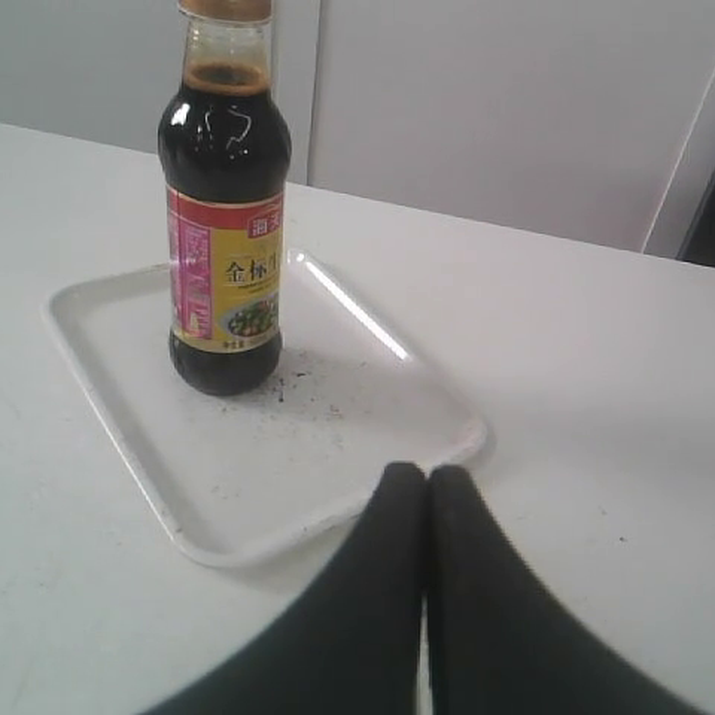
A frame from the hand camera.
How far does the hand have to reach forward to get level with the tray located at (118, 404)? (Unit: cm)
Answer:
The tray located at (118, 404): 28.4 cm.
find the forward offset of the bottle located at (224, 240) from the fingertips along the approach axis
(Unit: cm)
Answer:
26.8 cm from the fingertips.
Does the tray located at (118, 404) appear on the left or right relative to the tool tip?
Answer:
Left, no doubt.
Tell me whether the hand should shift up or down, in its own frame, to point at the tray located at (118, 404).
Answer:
For pointing at the tray located at (118, 404), the required vertical shift in the tool frame is down.
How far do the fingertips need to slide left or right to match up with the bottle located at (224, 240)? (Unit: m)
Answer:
0.100 m left to line up with the bottle located at (224, 240).
